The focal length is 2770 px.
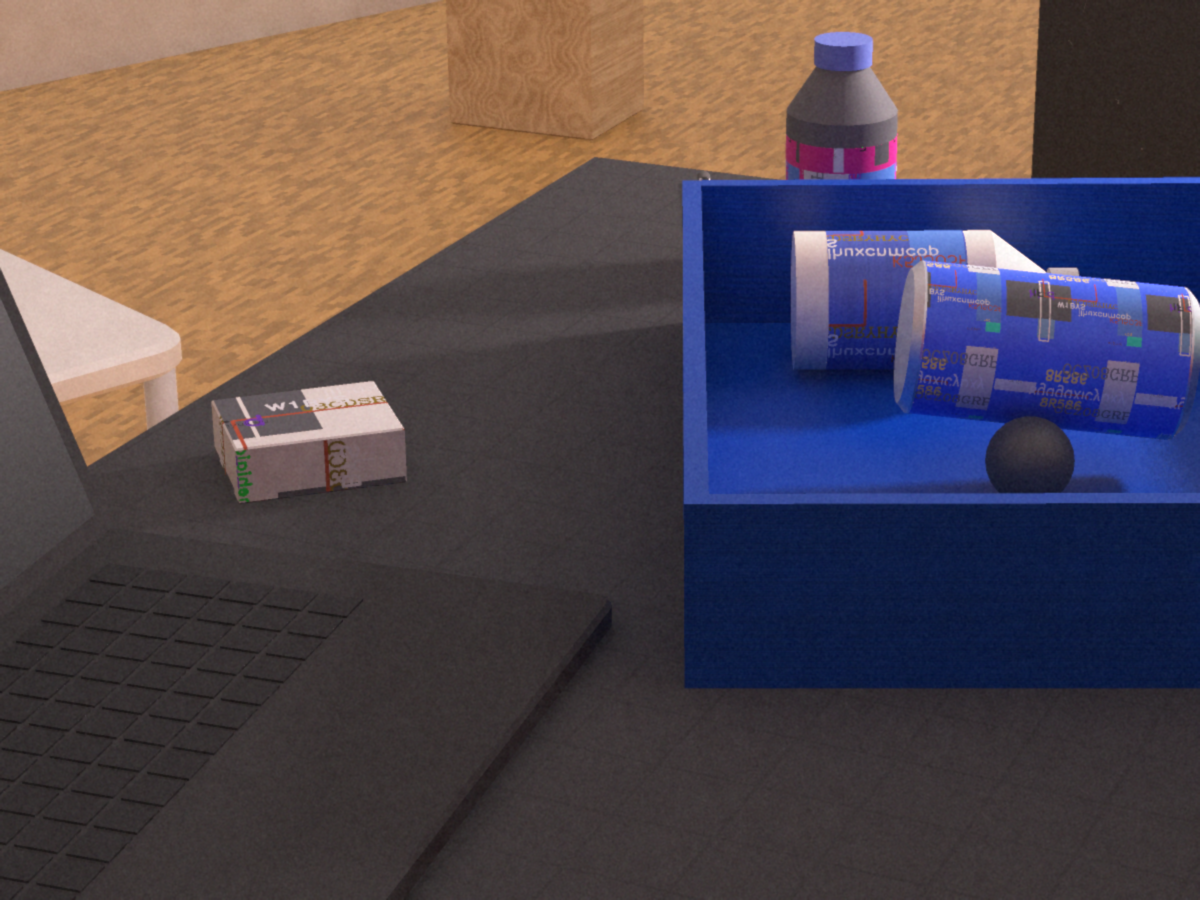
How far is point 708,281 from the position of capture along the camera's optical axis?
4.544 ft

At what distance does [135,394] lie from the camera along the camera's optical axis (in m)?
3.51

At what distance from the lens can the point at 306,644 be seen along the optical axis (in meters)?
1.04

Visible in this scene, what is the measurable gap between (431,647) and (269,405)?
23.1 cm

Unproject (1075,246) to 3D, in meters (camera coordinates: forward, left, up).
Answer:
(1.373, -0.235, 0.101)

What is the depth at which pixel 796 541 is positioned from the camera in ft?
3.31

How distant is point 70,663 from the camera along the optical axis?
1.03 meters

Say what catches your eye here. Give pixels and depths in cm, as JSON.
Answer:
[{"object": "can", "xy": [1047, 349], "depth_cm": 116.2}]

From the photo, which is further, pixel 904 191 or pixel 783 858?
pixel 904 191

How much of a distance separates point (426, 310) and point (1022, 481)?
1.265 ft

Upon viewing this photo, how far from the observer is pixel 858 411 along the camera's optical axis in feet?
4.20

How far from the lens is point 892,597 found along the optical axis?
1018 millimetres

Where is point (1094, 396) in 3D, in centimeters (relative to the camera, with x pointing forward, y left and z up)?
(116.8, -20.8, 2.3)

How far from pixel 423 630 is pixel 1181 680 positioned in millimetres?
284

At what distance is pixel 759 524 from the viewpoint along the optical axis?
100.8 cm

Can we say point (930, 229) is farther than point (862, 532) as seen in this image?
Yes

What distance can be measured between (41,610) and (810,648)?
0.980 ft

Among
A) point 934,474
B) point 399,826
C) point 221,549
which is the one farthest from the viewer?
point 934,474
